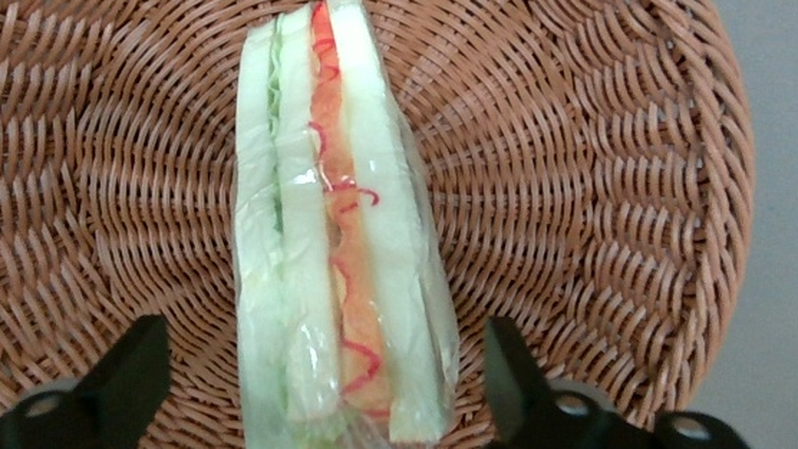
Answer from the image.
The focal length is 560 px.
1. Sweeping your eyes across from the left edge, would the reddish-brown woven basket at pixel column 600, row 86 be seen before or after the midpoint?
After
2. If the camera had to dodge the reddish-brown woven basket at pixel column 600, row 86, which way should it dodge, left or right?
Left
